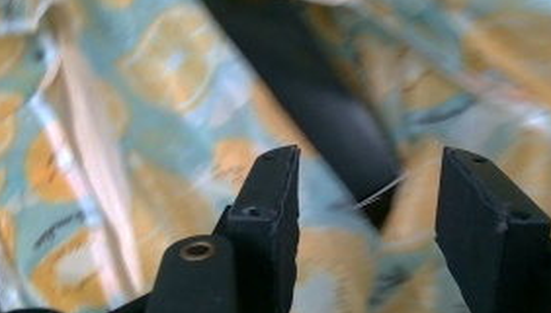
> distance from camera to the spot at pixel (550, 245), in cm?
6.4 centimetres
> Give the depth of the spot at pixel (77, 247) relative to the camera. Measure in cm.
21.6 centimetres
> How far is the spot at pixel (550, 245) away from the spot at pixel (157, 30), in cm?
18.8 centimetres
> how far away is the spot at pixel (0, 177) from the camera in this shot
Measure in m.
0.238 metres
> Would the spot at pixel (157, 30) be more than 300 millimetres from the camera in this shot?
no
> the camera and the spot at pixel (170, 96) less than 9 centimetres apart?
no
